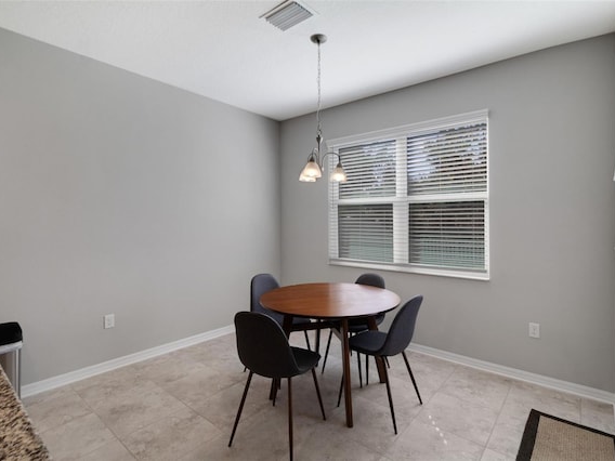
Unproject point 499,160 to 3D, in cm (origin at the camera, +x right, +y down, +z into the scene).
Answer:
(167, -61, 286)

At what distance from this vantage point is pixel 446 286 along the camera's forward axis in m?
3.19

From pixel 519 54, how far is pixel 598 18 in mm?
541

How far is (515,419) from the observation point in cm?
219

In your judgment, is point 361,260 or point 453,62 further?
point 361,260

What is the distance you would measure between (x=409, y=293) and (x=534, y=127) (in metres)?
1.86

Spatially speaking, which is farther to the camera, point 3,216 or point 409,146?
point 409,146

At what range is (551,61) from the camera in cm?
259

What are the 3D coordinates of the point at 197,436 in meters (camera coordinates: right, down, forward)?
(-0.68, 1.27, 2.08)

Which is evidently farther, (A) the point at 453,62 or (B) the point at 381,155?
(B) the point at 381,155

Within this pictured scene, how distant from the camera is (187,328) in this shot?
3.69 metres

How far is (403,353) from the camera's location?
2.33 meters

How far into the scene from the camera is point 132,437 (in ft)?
6.85

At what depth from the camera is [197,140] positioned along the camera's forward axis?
12.3ft

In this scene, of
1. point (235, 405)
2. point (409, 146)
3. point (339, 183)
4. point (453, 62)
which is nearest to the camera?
point (235, 405)

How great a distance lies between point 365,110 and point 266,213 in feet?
5.98

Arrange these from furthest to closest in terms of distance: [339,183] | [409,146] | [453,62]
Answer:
[339,183] → [409,146] → [453,62]

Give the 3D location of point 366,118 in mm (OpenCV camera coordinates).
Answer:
(672, -1269, 3768)

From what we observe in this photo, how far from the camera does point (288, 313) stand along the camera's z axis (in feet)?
7.00

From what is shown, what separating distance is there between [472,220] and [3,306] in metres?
3.90

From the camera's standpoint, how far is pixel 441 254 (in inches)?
130

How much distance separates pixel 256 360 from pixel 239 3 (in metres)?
2.22

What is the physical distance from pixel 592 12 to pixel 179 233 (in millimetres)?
3864
